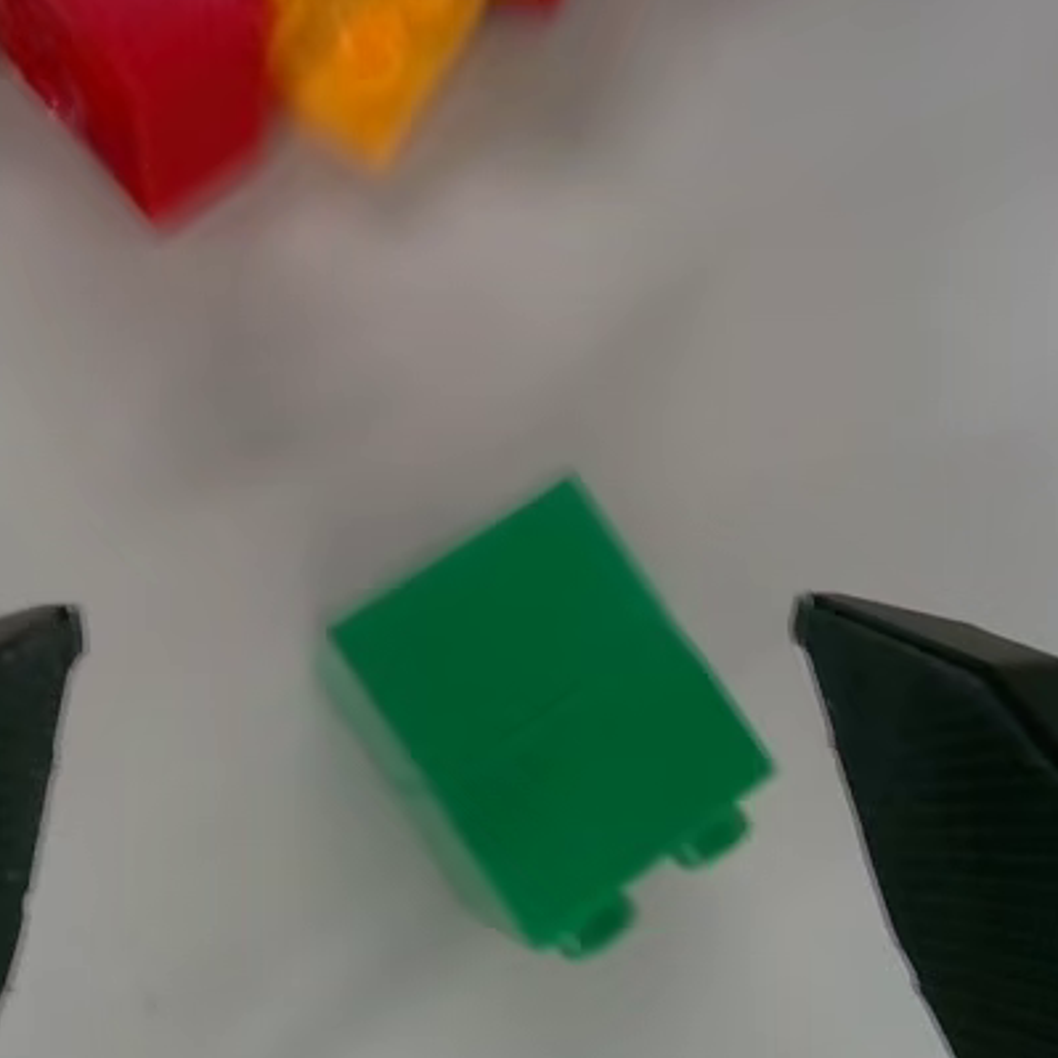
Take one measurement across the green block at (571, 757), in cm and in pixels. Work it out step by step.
Real span ≈ 4.0 cm
Edge pixels: (437, 556), (646, 870)
Span in pixels = √((646 - 437)² + (870 - 556)²) = 377 px
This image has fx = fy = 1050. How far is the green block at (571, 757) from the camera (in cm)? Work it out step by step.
Distance = focal length × real span / span in pixels = 1050 × 4.0 / 377 = 11.1 cm
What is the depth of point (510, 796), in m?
0.111
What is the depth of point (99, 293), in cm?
14.9
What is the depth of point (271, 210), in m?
0.154
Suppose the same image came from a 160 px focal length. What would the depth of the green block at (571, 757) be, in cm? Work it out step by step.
Distance = focal length × real span / span in pixels = 160 × 4.0 / 377 = 1.7 cm
